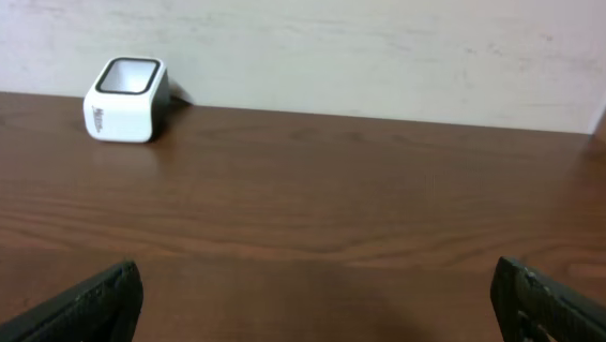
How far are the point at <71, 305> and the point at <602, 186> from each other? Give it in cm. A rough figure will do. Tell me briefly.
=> 62 cm or so.
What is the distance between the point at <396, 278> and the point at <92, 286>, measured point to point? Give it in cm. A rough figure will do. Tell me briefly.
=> About 28 cm.
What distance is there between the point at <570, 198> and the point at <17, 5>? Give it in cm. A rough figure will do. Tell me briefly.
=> Around 85 cm, point to point.
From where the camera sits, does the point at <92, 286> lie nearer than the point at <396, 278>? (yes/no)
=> Yes
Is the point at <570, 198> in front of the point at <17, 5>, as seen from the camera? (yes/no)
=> Yes
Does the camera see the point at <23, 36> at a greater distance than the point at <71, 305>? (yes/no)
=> Yes
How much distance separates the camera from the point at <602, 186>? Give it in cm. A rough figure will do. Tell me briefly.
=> Its depth is about 48 cm.
